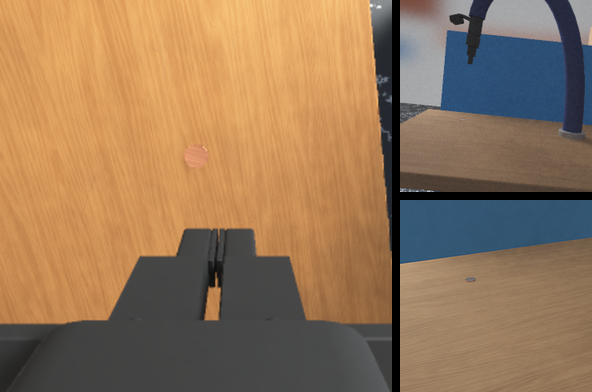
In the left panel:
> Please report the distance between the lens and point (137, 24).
0.349 m
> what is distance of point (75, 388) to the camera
0.074 m
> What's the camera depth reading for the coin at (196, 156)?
0.378 m
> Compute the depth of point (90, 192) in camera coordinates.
0.404 m
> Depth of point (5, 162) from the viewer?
0.405 m
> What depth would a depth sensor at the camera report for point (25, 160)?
0.402 m
